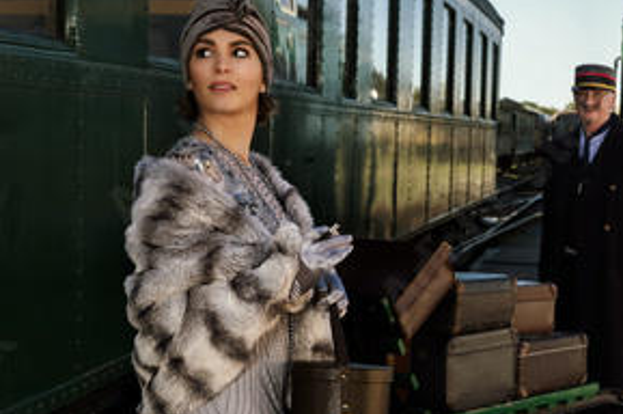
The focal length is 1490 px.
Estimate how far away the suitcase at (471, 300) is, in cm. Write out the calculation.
Endpoints: (427, 319), (512, 319)
Real span ≈ 30.5 cm
Span in pixels = 512 - 427 = 85 px
Depth = focal length × real span / span in pixels = 1490 × 30.5 / 85 = 534.6 cm
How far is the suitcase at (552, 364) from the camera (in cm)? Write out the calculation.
Endpoints: (517, 364), (587, 364)
Real span ≈ 27.7 cm
Span in pixels = 587 - 517 = 70 px
Depth = focal length × real span / span in pixels = 1490 × 27.7 / 70 = 589.6 cm
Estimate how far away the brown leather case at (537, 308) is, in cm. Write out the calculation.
Endpoints: (532, 281), (532, 335)
Real span ≈ 21.6 cm
Span in pixels = 335 - 281 = 54 px
Depth = focal length × real span / span in pixels = 1490 × 21.6 / 54 = 596.0 cm
